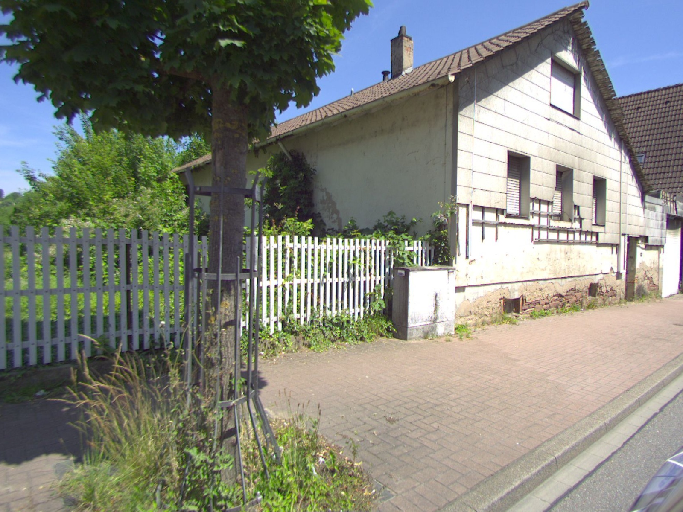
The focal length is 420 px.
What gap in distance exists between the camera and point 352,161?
29.5 ft

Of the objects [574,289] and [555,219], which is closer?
[555,219]

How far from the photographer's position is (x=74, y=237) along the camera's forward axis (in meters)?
3.98

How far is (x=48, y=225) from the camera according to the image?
3806 mm

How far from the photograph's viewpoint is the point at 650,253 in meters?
14.2

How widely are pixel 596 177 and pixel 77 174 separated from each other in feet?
63.1

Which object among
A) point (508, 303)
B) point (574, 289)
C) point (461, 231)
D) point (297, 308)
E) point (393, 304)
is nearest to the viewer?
point (297, 308)

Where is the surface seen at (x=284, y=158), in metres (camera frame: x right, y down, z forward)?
(-1.37, -2.27, 10.23)

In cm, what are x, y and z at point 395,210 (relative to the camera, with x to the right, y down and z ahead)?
(103, -84, 810)

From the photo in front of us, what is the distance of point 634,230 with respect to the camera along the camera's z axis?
12.6m

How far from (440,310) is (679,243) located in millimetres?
16162

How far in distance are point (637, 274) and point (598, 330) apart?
290 inches

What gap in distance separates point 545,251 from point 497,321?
234cm

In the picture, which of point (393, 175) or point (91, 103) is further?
point (393, 175)

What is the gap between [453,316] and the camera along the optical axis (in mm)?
6774

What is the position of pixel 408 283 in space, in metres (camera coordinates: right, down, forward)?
(0.97, 0.38, 6.16)

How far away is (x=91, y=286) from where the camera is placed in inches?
436

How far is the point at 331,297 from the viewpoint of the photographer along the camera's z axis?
265 inches

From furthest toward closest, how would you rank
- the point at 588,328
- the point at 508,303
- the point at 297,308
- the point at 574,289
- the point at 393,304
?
the point at 574,289 → the point at 508,303 → the point at 588,328 → the point at 393,304 → the point at 297,308

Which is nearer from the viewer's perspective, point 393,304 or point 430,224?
point 393,304

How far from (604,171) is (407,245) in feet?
24.9

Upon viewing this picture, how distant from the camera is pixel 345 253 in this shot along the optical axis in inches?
238

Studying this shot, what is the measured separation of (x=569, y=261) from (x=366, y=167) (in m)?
5.37
